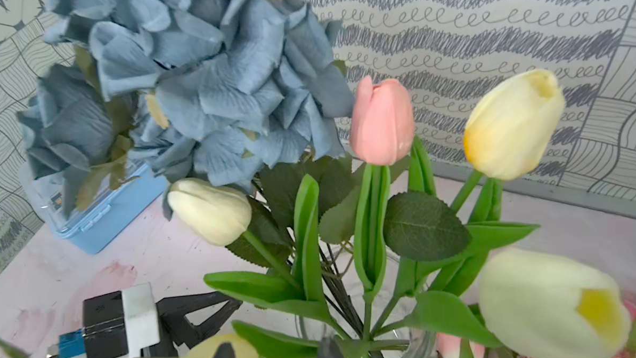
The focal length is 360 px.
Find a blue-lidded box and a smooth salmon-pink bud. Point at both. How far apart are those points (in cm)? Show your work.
Blue-lidded box: at (91, 227), depth ≈ 55.4 cm
Smooth salmon-pink bud: at (383, 131), depth ≈ 18.2 cm
Difference in the image plane ≈ 35.2 cm
Depth difference = 55.4 − 18.2 = 37.2 cm
Total distance = √(difference in the image plane² + depth difference²) = √(35.2² + 37.2²) = 51.2 cm
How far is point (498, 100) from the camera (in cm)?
16.0
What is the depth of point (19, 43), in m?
0.641
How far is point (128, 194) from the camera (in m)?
0.581
